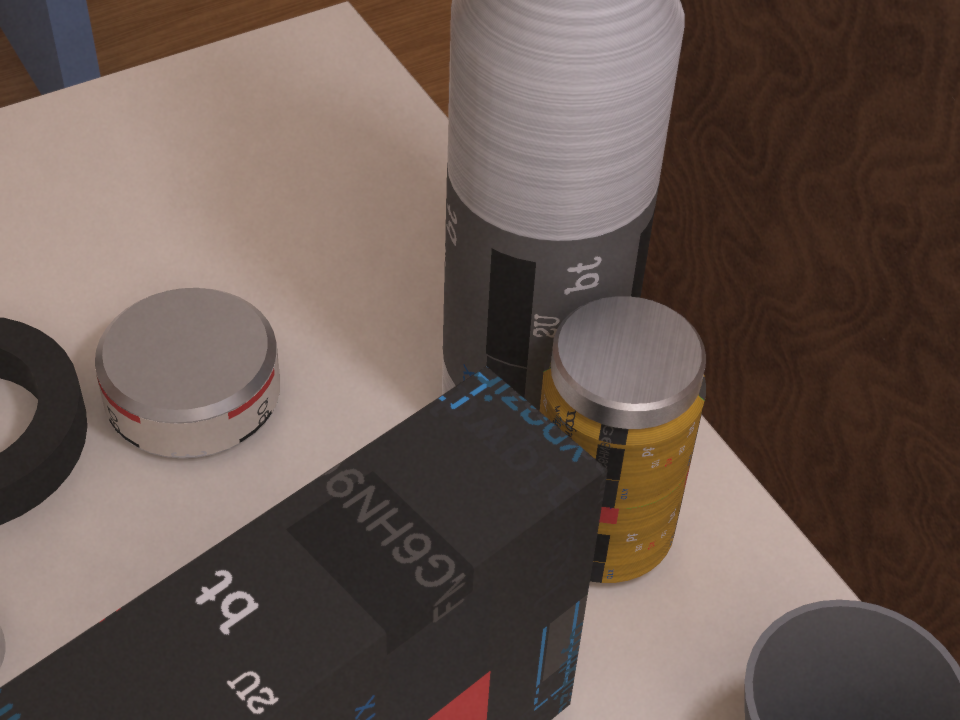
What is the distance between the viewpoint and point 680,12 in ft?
1.88

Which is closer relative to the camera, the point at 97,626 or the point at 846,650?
the point at 97,626

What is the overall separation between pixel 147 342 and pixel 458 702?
0.26 metres

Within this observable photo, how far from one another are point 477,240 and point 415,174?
0.802 feet

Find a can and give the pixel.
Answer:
(188, 372)

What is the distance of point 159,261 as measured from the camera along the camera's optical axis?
80.9cm

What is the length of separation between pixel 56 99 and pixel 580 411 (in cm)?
44.0

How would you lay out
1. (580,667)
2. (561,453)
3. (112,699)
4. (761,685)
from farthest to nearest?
(580,667), (761,685), (561,453), (112,699)

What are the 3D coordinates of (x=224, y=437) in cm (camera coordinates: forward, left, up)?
(71.5, 11.9, -3.6)

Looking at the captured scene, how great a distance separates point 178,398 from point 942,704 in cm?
35.4

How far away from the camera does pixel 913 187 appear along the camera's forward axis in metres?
0.94

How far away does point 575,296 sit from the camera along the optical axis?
0.63 metres

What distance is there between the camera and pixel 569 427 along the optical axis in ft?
2.01

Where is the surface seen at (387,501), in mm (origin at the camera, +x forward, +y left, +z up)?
(510, 31, -47)

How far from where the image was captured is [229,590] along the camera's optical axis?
19.08 inches

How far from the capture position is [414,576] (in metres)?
0.49

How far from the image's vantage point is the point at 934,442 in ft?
3.32

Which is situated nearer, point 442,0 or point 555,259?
point 555,259
